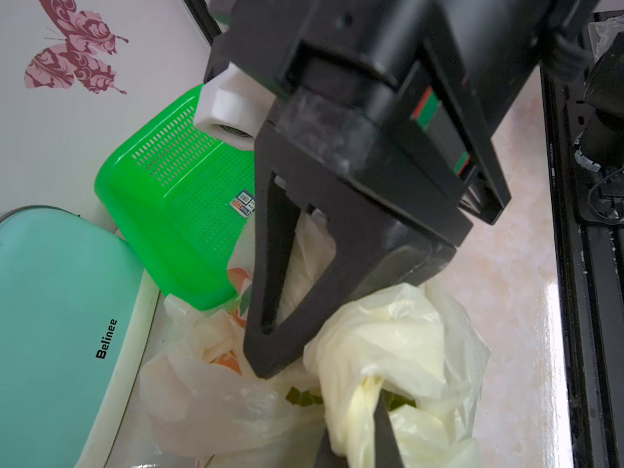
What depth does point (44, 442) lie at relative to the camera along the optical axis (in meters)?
0.33

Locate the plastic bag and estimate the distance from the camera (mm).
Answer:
(408, 334), 80 mm

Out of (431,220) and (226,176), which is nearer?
(431,220)

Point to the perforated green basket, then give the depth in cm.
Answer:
[175, 197], 57.7 cm

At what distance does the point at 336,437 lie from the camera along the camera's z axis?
6.7 cm

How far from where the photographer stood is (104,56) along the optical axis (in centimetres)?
59.4

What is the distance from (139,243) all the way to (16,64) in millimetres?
343

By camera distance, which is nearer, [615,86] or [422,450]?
[422,450]

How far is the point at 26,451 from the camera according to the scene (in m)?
0.32

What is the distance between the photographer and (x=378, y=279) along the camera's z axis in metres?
0.08

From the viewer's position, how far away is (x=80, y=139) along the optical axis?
1.895 ft

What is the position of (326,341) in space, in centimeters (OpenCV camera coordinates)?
(0.5, 2.8, 8.2)

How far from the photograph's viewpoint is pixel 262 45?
7.0cm

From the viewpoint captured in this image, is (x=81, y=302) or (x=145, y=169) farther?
(x=145, y=169)

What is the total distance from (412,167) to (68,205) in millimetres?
666

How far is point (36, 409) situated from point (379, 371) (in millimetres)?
396

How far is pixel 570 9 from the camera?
0.214 feet

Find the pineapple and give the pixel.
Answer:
(302, 395)

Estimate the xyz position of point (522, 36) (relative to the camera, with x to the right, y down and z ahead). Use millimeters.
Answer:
(53, -47, 67)
